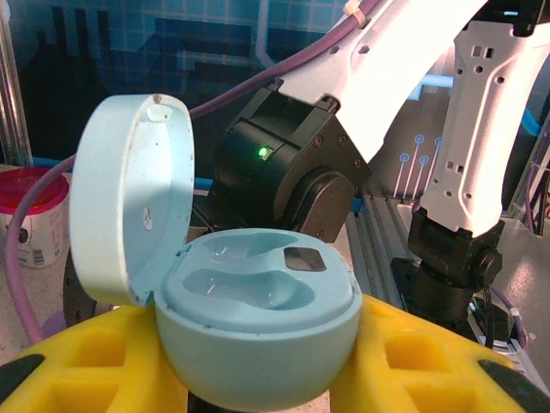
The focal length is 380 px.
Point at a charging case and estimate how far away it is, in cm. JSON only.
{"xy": [258, 306], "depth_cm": 7.6}
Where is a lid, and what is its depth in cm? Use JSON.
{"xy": [5, 189], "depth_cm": 44.7}
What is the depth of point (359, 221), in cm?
67.5
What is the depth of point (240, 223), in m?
0.216
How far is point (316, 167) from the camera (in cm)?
19.6
